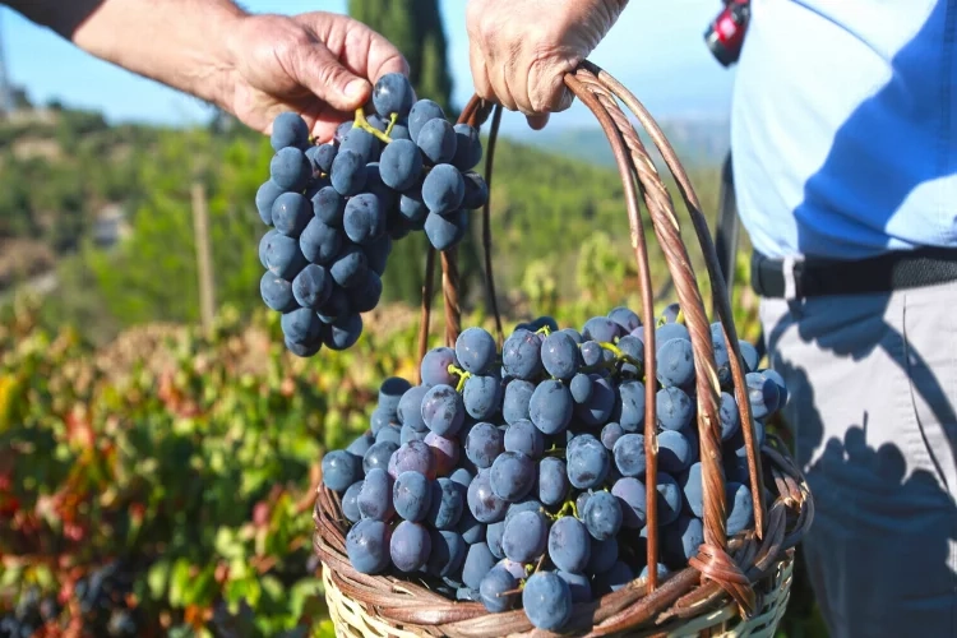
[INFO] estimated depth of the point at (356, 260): 32.8 in
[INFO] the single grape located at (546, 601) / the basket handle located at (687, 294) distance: 8.1 in
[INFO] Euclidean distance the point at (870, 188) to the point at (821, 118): 2.9 in
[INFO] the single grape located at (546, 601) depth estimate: 26.8 in
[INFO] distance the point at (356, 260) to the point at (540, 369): 6.4 in
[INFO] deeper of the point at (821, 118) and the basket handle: the point at (821, 118)
